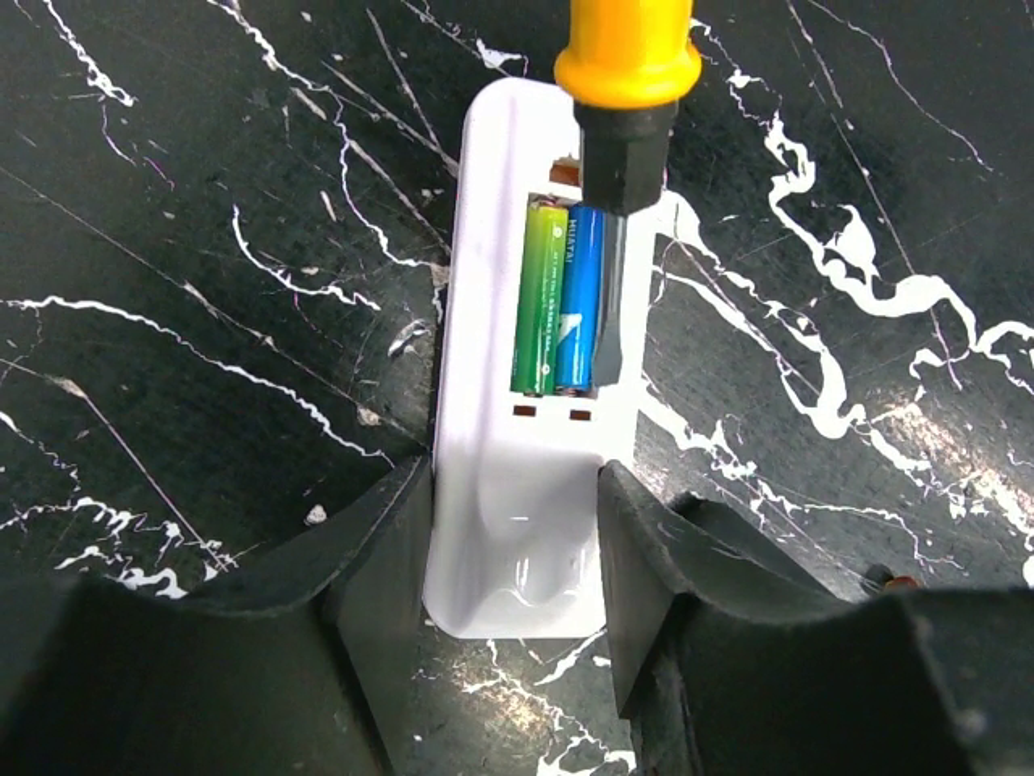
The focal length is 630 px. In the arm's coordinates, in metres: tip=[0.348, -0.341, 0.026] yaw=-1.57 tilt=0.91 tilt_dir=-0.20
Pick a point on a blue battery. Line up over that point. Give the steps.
Blue battery: pixel (584, 262)
Going straight down, the gripper lands at: (511, 475)
Error right in the image: about 0.015 m
Error up in the image: about 0.049 m
Image right, in the arm's axes = (cos(yaw), sin(yaw)) = (cos(-1.57), sin(-1.57)) = (0.001, -1.000)
Image up, in the arm's axes = (-sin(yaw), cos(yaw)) = (1.000, 0.001)
Move = error right * image right + error up * image up = 0.015 * (0.001, -1.000) + 0.049 * (1.000, 0.001) = (0.049, -0.015) m
Goal = tip + move = (0.348, -0.341) + (0.049, -0.015) = (0.397, -0.356) m
Distance to move = sqrt(0.049^2 + (-0.015)^2) = 0.051 m
Already lined up (within 0.02 m)? 0.051 >= 0.02, so no
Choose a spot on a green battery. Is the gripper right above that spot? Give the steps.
Green battery: pixel (546, 219)
Going straight down, the gripper lands at: (511, 475)
Error right in the image: about 0.005 m
Error up in the image: about 0.059 m
Image right, in the arm's axes = (cos(yaw), sin(yaw)) = (cos(-1.57), sin(-1.57)) = (0.001, -1.000)
Image up, in the arm's axes = (-sin(yaw), cos(yaw)) = (1.000, 0.001)
Move = error right * image right + error up * image up = 0.005 * (0.001, -1.000) + 0.059 * (1.000, 0.001) = (0.059, -0.005) m
Goal = tip + move = (0.348, -0.341) + (0.059, -0.005) = (0.407, -0.346) m
Distance to move = sqrt(0.059^2 + (-0.005)^2) = 0.059 m
Lined up (within 0.02 m)? 0.059 >= 0.02, so no
